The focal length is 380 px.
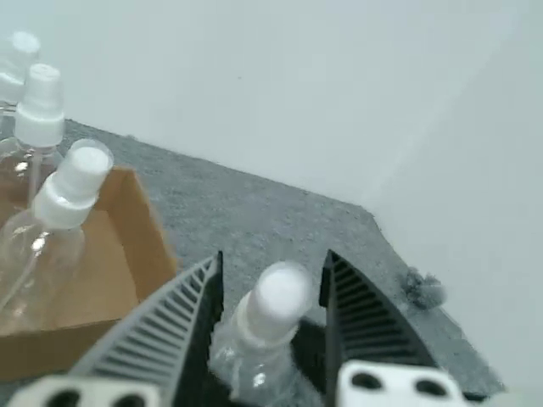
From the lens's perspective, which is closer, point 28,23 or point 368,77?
point 28,23

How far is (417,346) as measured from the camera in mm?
86

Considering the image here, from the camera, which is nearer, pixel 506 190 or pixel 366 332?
pixel 366 332

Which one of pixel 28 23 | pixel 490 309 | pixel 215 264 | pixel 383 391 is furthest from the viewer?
pixel 490 309

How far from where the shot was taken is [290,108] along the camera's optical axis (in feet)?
2.078

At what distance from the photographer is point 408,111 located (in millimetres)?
717

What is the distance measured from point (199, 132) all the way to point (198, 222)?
16.5cm

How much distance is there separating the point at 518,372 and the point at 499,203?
266mm

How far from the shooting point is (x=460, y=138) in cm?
70.7

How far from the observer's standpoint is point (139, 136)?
575 mm

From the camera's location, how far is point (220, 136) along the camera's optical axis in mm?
624

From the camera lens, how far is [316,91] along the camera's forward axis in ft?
2.052

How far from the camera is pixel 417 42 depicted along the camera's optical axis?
0.621 m

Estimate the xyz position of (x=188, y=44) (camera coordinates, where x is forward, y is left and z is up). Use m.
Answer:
(0.506, 0.105, 0.216)

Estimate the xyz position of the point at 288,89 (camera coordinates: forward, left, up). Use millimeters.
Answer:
(606, -32, 189)

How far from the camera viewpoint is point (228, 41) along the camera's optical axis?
0.521 m

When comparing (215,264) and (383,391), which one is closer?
(383,391)

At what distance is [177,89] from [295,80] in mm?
182

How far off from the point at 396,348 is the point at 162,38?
1.648ft

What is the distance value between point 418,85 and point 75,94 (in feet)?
1.809

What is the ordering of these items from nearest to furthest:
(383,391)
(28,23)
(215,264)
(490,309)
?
(383,391) → (215,264) → (28,23) → (490,309)

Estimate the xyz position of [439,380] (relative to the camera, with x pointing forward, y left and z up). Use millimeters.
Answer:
(75, -33, -33)

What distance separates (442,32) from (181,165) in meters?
0.469
